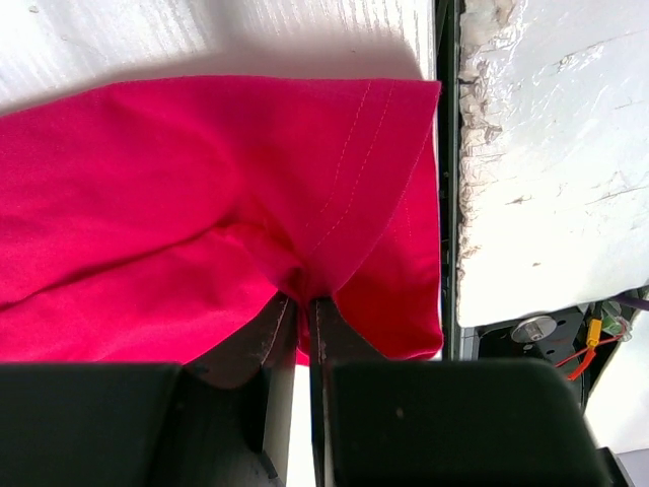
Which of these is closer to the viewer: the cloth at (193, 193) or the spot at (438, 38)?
The spot at (438, 38)
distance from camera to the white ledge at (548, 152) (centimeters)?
17.2 centimeters
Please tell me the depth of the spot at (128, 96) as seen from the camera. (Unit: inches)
5.3 inches
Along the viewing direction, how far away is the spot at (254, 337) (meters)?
0.095 meters
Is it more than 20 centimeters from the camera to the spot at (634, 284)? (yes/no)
Yes
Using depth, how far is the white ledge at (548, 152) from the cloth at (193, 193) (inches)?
6.1 inches
